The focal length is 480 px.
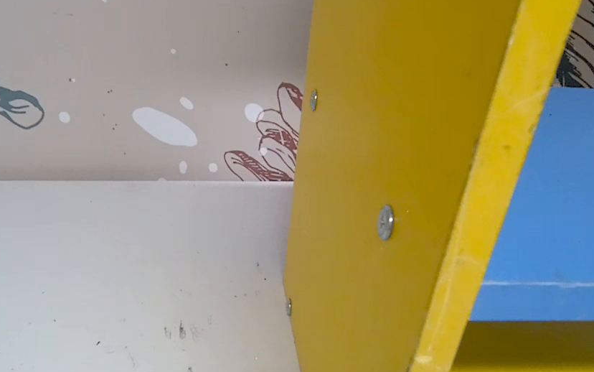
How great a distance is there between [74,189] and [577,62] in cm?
54.6

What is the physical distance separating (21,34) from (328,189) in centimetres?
34.5

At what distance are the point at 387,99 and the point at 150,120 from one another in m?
0.361

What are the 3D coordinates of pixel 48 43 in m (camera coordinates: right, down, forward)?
(-0.223, -0.116, 0.433)

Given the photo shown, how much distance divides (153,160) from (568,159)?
38.2 centimetres

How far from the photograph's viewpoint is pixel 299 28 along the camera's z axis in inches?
19.01

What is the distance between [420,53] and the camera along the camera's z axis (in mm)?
140

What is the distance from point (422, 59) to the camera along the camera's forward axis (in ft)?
0.454

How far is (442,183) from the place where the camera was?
12.2cm

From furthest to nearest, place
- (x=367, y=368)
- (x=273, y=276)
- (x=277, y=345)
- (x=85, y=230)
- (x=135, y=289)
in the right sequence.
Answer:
(x=85, y=230)
(x=273, y=276)
(x=135, y=289)
(x=277, y=345)
(x=367, y=368)

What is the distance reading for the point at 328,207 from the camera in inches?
9.27

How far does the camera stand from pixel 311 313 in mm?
262

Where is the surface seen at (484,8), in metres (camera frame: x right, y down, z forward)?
(0.039, -0.034, 0.110)

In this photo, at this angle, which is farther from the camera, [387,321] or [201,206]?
[201,206]

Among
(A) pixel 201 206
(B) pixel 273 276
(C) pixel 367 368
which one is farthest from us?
(A) pixel 201 206

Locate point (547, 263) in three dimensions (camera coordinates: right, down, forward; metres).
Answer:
(0.068, 0.021, 0.136)

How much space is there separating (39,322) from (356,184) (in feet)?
0.748

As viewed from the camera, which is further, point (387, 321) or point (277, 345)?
point (277, 345)

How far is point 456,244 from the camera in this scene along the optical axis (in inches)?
4.62

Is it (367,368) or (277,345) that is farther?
(277,345)

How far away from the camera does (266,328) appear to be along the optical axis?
0.314 metres

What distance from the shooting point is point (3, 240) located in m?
0.364

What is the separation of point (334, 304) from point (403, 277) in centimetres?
7.7
